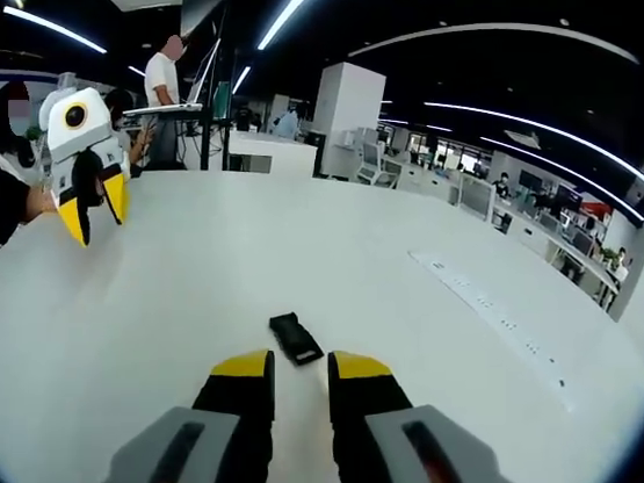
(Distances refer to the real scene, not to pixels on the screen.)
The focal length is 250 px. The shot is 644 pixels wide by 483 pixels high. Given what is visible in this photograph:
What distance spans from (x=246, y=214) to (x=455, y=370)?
0.32 meters

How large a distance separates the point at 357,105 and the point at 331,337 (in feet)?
16.62

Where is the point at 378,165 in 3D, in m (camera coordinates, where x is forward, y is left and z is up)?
(3.087, -0.762, 1.007)

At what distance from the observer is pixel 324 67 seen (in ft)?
14.96

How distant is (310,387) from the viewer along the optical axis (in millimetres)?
125

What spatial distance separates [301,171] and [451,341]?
80.41 inches

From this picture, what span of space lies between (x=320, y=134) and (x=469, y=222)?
4.33 metres

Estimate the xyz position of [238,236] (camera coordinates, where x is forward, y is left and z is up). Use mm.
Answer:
(275, 97, 6)

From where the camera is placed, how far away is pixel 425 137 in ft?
15.81

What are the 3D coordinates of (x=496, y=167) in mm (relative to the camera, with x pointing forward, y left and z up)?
(3794, -3468, 1463)

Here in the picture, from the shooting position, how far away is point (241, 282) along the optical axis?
199mm

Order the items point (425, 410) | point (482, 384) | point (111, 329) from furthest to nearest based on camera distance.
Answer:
point (482, 384)
point (111, 329)
point (425, 410)

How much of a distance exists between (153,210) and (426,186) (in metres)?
2.68

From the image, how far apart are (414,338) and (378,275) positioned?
0.307 feet

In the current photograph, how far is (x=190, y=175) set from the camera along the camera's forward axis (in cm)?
49.5

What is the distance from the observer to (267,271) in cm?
22.4

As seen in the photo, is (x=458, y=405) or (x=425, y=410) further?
(x=458, y=405)

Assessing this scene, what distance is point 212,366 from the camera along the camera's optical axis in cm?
12.0

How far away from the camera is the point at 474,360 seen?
16.3cm

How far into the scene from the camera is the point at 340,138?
4.50m

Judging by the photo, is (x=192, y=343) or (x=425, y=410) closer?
(x=425, y=410)

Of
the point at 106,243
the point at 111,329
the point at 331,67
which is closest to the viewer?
the point at 111,329

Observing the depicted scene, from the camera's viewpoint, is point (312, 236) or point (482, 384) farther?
point (312, 236)
